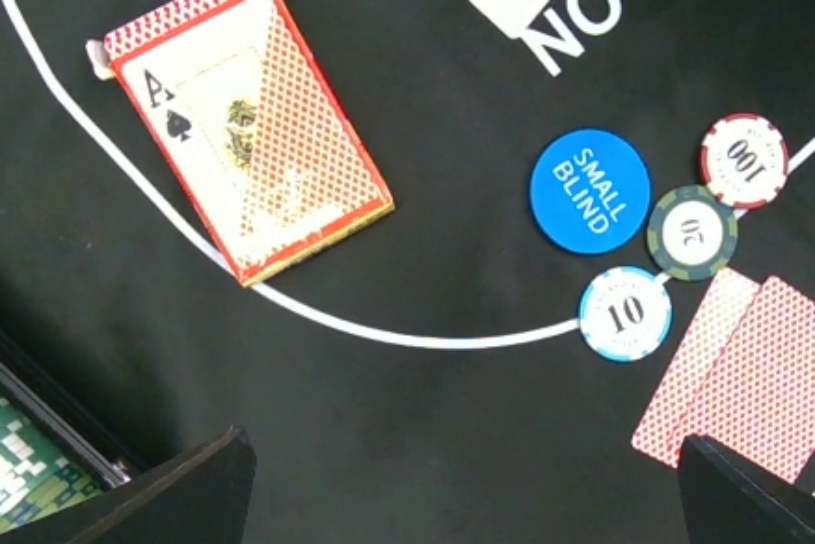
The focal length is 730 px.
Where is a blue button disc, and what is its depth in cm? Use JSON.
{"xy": [585, 190], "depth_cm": 29.9}
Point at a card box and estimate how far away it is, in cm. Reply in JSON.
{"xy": [252, 116], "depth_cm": 26.6}
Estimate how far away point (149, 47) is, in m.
0.26
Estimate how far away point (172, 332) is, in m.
0.29
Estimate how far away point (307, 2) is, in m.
0.28
